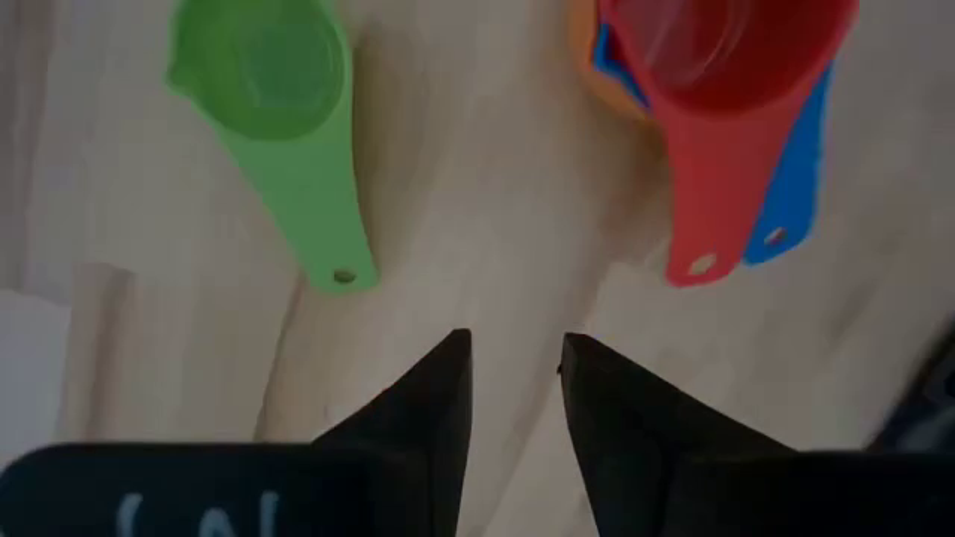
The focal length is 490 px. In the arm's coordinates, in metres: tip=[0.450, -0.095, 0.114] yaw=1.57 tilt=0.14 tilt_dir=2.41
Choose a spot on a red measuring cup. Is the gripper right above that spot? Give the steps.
Red measuring cup: at (727, 58)
Spot straight below the gripper: (479, 253)
Offset right in the picture ≈ 0.093 m
Offset up in the picture ≈ 0.079 m
Picture right, in the arm's axes = (cos(yaw), sin(yaw)) = (cos(1.57), sin(1.57)) = (0.001, 1.000)
Picture up, in the arm's axes = (-sin(yaw), cos(yaw)) = (-1.000, 0.001)
Move = offset right × picture right + offset up × picture up = 0.093 × (0.001, 1.000) + 0.079 × (-1.000, 0.001) = (-0.079, 0.093) m
Target = tip + move = (0.450, -0.095) + (-0.079, 0.093) = (0.371, -0.002) m
Distance to move = √((-0.079)² + 0.093²) = 0.122 m
Lined up (within 0.02 m)? 0.122 ≥ 0.02, so no
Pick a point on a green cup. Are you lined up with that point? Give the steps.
Green cup: at (260, 67)
Spot straight below the gripper: (479, 253)
Offset right in the picture ≈ -0.082 m
Offset up in the picture ≈ 0.076 m
Picture right, in the arm's axes = (cos(yaw), sin(yaw)) = (cos(1.57), sin(1.57)) = (0.001, 1.000)
Picture up, in the arm's axes = (-sin(yaw), cos(yaw)) = (-1.000, 0.001)
Move = offset right × picture right + offset up × picture up = -0.082 × (0.001, 1.000) + 0.076 × (-1.000, 0.001) = (-0.076, -0.082) m
Target = tip + move = (0.450, -0.095) + (-0.076, -0.082) = (0.374, -0.177) m
Distance to move = √((-0.076)² + (-0.082)²) = 0.112 m
Lined up (within 0.02 m)? 0.112 ≥ 0.02, so no
